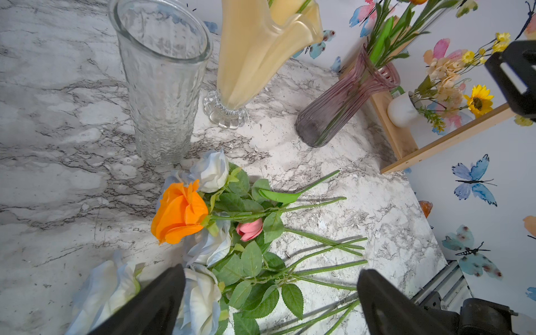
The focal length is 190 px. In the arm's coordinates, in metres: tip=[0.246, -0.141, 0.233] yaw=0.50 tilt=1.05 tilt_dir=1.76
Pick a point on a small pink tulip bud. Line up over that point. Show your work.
Small pink tulip bud: pixel (249, 229)
Where the gripper would land: (207, 279)
Gap right in the image ~ 0.046 m
Gap up in the image ~ 0.056 m
Image right, in the arm's axes = (cos(yaw), sin(yaw)) = (cos(0.50), sin(0.50)) = (0.878, 0.479)
Image up, in the arm's axes = (-sin(yaw), cos(yaw)) = (-0.479, 0.878)
Move = gap right * image right + gap up * image up = 0.046 * (0.878, 0.479) + 0.056 * (-0.479, 0.878) = (0.014, 0.071) m
Goal = tip + move = (0.246, -0.141) + (0.014, 0.071) = (0.260, -0.070) m
Distance to move = sqrt(0.014**2 + 0.071**2) = 0.072 m
Already lined up (within 0.02 m)? 0.072 >= 0.02, so no
